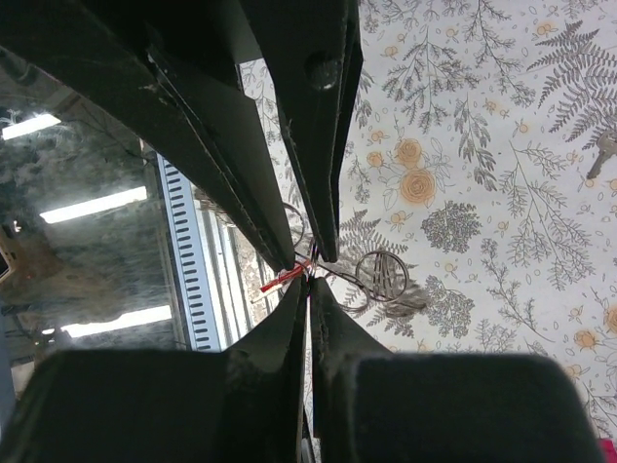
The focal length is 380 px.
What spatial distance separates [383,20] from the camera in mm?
444

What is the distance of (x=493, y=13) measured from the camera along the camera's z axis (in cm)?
41.7

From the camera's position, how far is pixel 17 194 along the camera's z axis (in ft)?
1.83

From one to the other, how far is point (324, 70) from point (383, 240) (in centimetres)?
37.0

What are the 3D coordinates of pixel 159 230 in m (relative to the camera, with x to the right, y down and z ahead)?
(-0.197, -0.001, 0.505)

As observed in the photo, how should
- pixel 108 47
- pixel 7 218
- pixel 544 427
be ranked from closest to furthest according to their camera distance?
1. pixel 544 427
2. pixel 108 47
3. pixel 7 218

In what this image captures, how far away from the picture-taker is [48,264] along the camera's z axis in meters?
0.55

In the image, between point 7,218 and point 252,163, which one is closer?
point 252,163

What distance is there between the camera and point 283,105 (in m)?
0.09

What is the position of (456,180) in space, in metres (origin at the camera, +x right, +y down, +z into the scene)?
(0.165, -0.056, 0.424)

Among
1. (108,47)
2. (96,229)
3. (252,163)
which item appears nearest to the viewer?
(108,47)

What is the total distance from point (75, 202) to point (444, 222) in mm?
494

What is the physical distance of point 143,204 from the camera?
0.51 m

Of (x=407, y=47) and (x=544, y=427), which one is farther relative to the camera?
(x=407, y=47)

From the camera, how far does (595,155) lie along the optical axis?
0.39 metres

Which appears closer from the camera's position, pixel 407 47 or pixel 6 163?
pixel 407 47

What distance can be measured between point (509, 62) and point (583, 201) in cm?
16.9

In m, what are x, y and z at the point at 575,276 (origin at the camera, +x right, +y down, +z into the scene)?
(0.283, 0.048, 0.396)

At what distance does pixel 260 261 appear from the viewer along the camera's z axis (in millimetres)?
475

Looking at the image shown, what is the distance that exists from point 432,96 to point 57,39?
42.5 cm

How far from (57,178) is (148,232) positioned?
0.550ft

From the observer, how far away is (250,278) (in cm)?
47.7

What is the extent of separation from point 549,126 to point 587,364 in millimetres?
255
